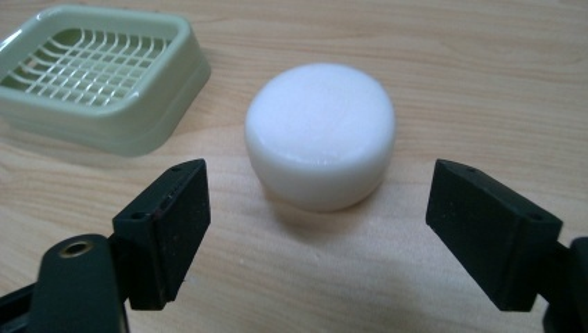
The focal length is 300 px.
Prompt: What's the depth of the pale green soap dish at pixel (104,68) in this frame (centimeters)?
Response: Roughly 19.3cm

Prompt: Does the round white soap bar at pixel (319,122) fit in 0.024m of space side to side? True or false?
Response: False

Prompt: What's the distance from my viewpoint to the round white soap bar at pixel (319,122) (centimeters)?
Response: Roughly 12.1cm

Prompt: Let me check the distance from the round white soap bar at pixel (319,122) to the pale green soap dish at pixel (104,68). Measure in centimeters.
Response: Roughly 15.8cm

